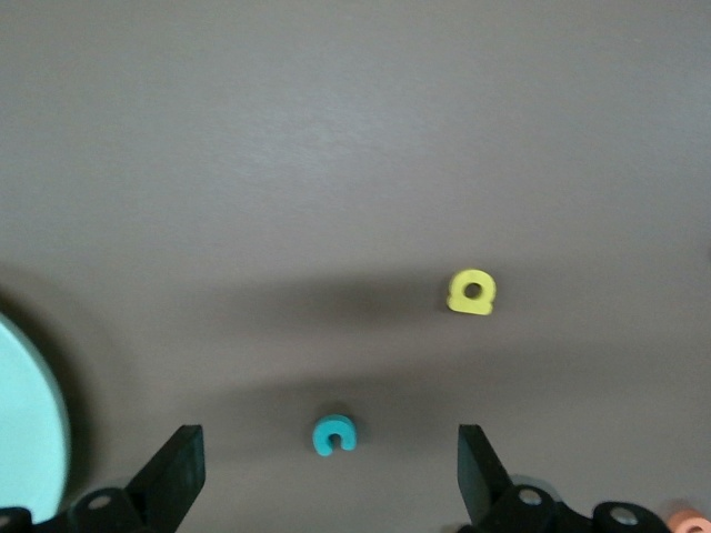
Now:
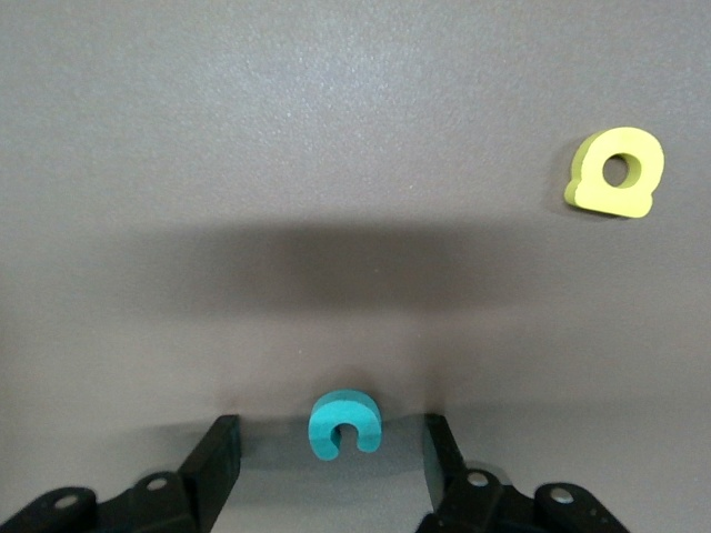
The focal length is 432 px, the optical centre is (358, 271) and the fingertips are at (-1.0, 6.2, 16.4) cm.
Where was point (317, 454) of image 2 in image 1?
[318, 451]
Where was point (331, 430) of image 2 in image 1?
[326, 437]
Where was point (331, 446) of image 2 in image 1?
[327, 447]
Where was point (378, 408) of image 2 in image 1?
[354, 425]
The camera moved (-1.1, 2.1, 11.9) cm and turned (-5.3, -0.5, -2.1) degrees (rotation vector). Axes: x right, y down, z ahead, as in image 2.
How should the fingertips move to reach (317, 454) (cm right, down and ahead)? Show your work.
Match in image 1: (318, 451)
Lens distortion: small
Without the rotation = (318, 451) rotated by (5.3, 0.5, 2.1) degrees = (317, 404)
Parallax in y = 404 − 454 = -50 px
Pixels from centre = 404 − 271 = 133 px
Depth = (focal length × move down − pixels from centre × move ahead) / parallax = (432 × 2.1 − 133 × 11.9) / (-50) = (907.2 − 1582.7) / (-50) = -675.5 / (-50) = 13.5 cm
Right of the camera = (x − centre x) × depth / focal length = (317 − 358) × 13.5 / 432 = -1.3 cm
Down from the camera = (y − centre y) × depth / focal length = (454 − 271) × 13.5 / 432 = 5.7 cm
From the fingertips = (right, down, depth) − fingertips = (-1.3, 5.7, 13.5) − (-1.0, 6.2, 16.4) = (-0.3, -0.5, -2.9) cm
Would the fingertips close on that exact spot? maybe
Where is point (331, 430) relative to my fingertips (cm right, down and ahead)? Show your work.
Match in image 1: (326, 437)
Lens distortion: small
Without the rotation = (326, 437) rotated by (5.3, 0.5, 2.1) degrees = (326, 391)
Parallax in y = 391 − 430 = -39 px
Pixels from centre = 391 − 271 = 120 px
Depth = (focal length × move down − pixels from centre × move ahead) / parallax = (432 × 2.1 − 120 × 11.9) / (-39) = (907.2 − 1428) / (-39) = -520.8 / (-39) = 13.4 cm
Right of the camera = (x − centre x) × depth / focal length = (331 − 358) × 13.4 / 432 = -0.8 cm
Down from the camera = (y − centre y) × depth / focal length = (430 − 271) × 13.4 / 432 = 4.9 cm
From the fingertips = (right, down, depth) − fingertips = (-0.8, 4.9, 13.4) − (-1.0, 6.2, 16.4) = (0.2, -1.3, -3.0) cm
Would the fingertips close on that exact spot? maybe
